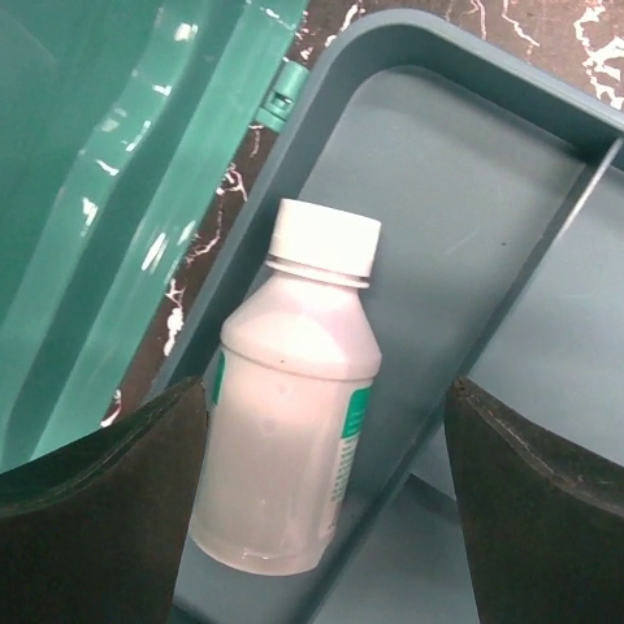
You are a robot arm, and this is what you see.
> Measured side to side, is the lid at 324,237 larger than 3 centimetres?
Nope.
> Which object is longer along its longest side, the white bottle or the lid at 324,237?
white bottle
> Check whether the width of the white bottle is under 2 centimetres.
Nope.
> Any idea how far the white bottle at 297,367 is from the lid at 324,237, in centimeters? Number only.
3.4
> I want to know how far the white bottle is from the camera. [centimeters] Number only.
13.9
